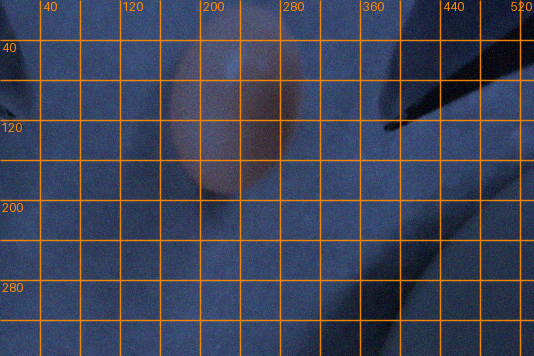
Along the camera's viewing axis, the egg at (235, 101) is 6 inches out.
